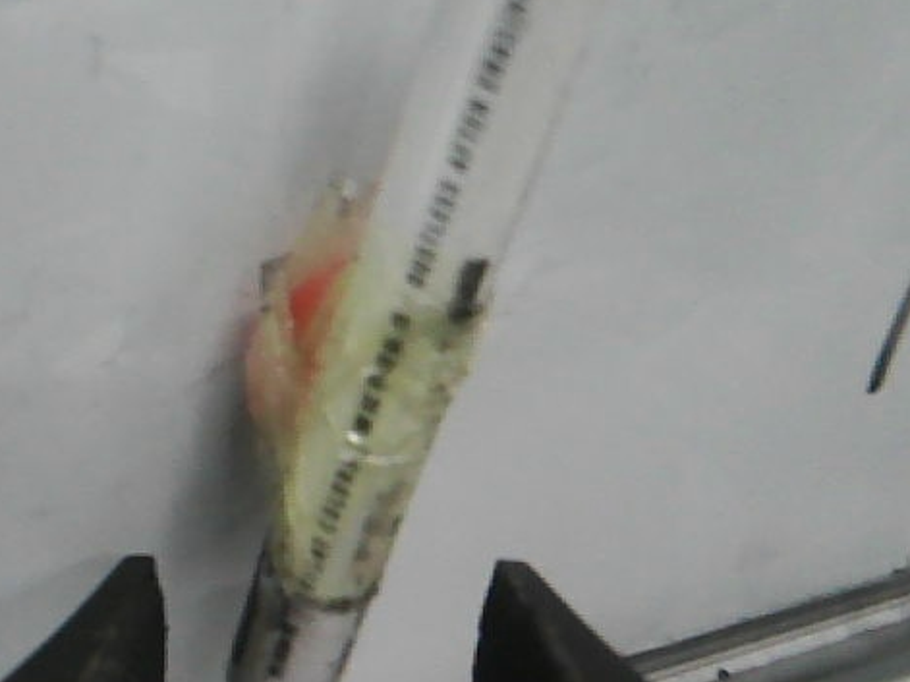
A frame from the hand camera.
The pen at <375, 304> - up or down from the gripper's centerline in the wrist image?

up

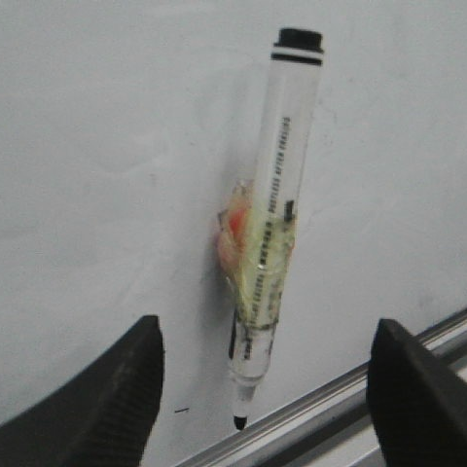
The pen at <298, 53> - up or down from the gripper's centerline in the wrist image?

up

